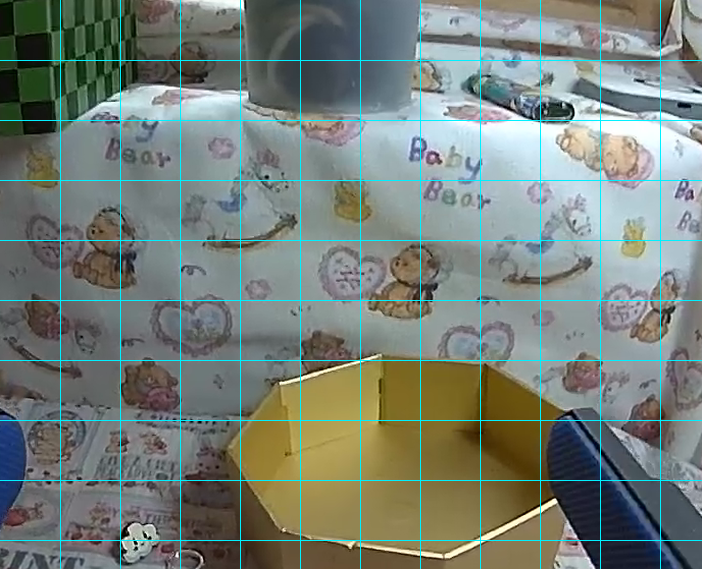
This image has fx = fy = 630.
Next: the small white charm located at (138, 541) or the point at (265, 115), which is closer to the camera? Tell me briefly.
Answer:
The small white charm located at (138, 541) is closer to the camera.
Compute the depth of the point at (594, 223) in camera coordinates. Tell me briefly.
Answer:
It's about 26.0 cm away.
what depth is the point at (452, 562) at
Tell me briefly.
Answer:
Close to 16.4 cm.
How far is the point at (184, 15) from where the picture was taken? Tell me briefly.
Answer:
The camera is 32.0 cm from the point at (184, 15).
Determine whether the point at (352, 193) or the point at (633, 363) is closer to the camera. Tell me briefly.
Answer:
The point at (352, 193) is in front.
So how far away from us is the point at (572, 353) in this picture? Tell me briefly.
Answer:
Its depth is about 29.5 cm.
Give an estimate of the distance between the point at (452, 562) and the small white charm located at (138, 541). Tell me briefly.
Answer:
About 11.6 cm apart.
